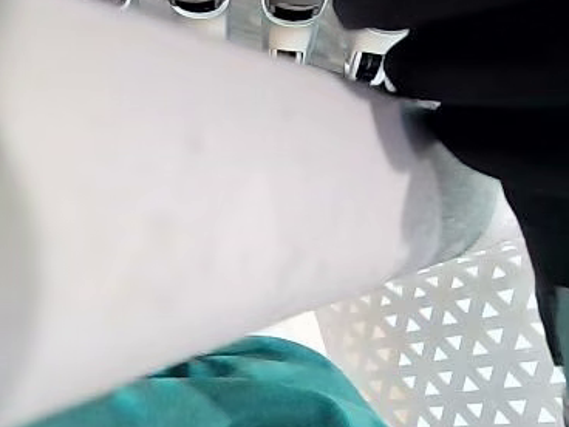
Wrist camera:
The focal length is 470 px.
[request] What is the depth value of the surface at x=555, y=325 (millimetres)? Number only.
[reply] 75
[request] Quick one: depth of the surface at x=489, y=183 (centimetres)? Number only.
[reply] 8.5
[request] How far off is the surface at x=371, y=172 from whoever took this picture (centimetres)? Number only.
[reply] 7.4
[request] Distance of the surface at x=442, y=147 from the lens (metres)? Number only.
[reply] 0.079
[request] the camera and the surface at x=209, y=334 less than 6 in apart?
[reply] yes
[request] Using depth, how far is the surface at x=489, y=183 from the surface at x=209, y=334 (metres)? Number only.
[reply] 0.056
